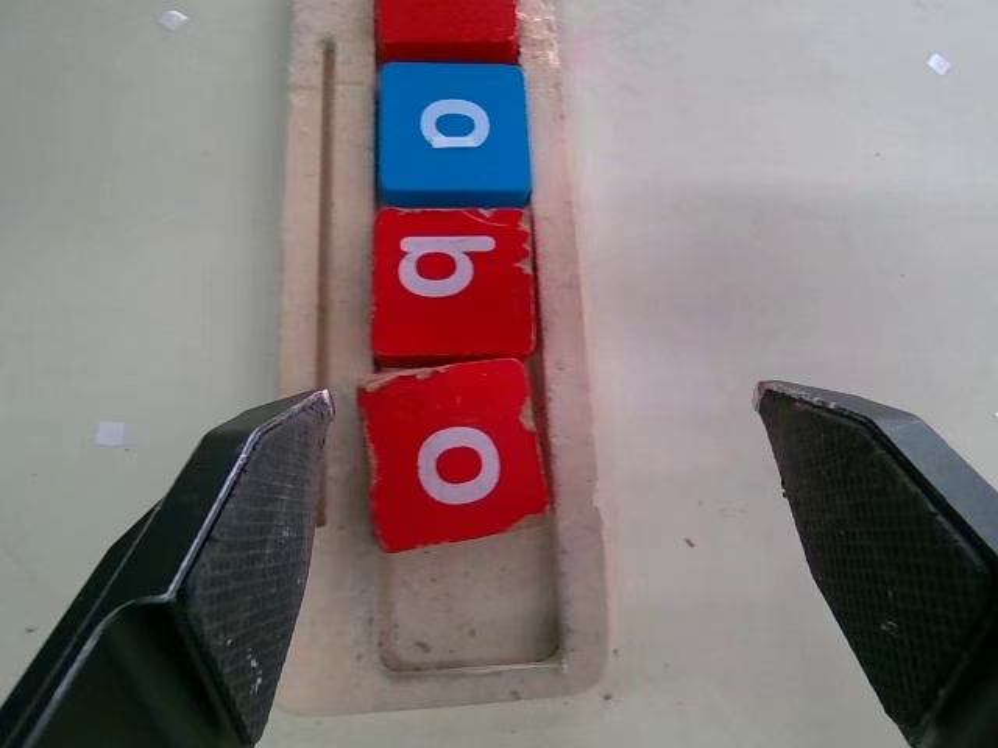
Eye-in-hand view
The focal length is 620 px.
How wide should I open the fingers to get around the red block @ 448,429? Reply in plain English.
Maybe 2.9 cm.

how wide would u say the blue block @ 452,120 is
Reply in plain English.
3.0 cm

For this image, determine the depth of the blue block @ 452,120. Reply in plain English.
It's about 12.6 cm away.

